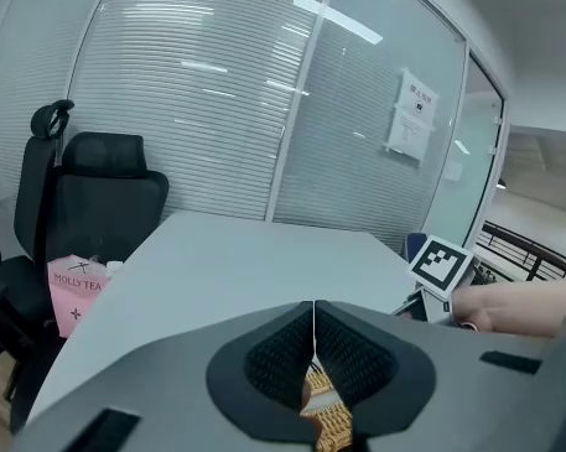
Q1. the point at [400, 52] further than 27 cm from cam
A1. Yep.

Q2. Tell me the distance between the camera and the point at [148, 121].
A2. 63.0 cm.

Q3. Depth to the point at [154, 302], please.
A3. 33.5 cm.

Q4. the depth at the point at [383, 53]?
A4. 65.2 cm.

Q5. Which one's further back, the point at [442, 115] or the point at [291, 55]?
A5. The point at [442, 115].

